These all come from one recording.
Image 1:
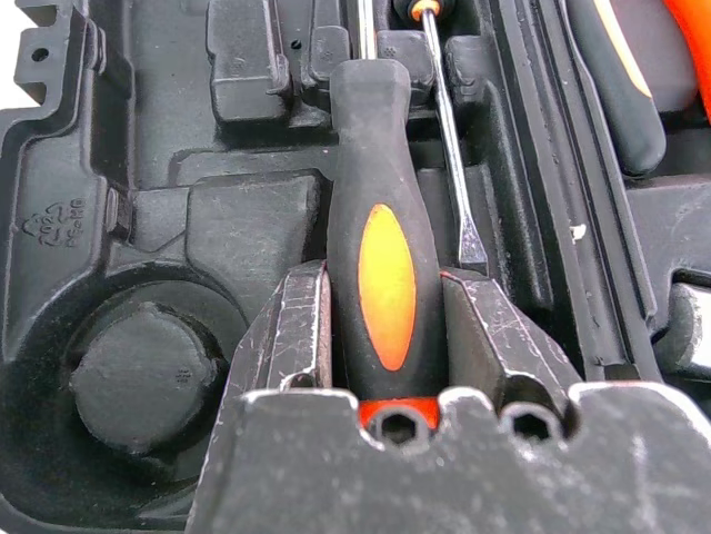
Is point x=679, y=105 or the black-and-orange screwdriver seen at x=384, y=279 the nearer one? The black-and-orange screwdriver seen at x=384, y=279 is in front.
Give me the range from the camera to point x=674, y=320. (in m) Close to 0.106 meters.
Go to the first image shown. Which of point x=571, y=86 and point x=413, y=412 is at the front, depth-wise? Point x=413, y=412.
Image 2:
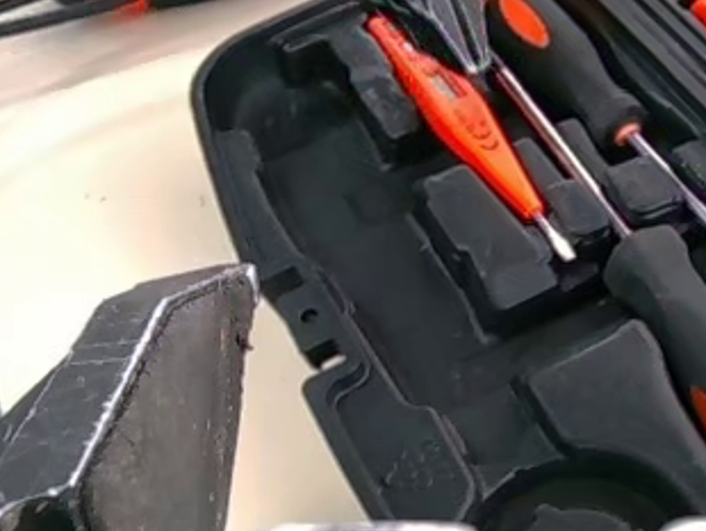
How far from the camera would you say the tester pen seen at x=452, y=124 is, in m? 0.276 meters or so.
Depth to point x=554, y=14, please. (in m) Estimated at 0.296 meters.
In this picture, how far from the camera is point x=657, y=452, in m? Its depth is about 0.202 meters.
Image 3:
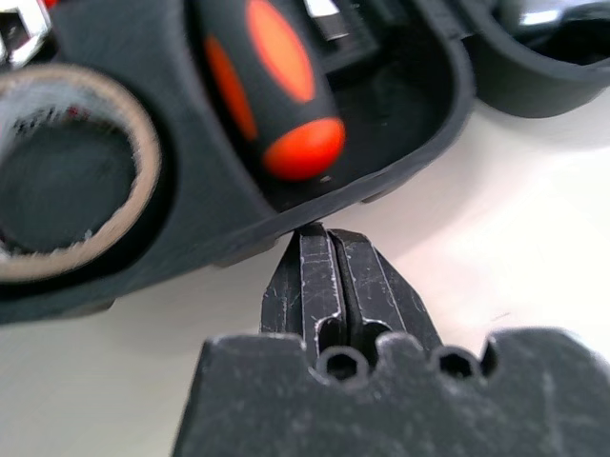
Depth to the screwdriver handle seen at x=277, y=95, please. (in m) 0.111 meters from the camera.
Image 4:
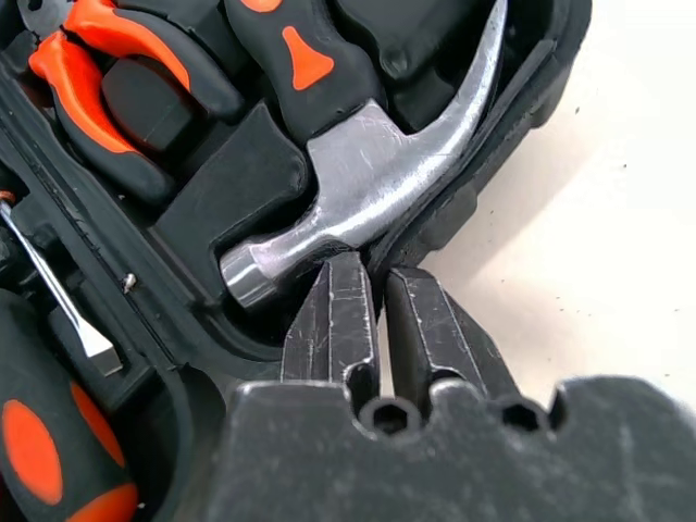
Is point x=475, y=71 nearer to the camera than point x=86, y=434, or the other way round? It looks like point x=475, y=71 is nearer.
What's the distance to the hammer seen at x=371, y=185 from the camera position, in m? 0.107 meters, roughly.
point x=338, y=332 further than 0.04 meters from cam yes
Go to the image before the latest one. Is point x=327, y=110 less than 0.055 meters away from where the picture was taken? no
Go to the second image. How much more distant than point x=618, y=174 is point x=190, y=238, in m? Something like 0.055 meters.
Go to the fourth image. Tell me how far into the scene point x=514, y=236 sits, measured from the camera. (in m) It's roughly 0.131 meters from the lens.
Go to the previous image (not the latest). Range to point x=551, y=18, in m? About 0.112 meters.
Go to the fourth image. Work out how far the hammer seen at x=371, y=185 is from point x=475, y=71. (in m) Roughly 0.036 meters in a straight line.
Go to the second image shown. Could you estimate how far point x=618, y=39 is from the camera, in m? The camera is 0.287 meters from point x=618, y=39.
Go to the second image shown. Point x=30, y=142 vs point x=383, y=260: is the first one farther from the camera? yes
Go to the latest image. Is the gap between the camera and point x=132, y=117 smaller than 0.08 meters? no
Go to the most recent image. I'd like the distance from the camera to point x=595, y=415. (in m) The camera is 0.047 meters from point x=595, y=415.
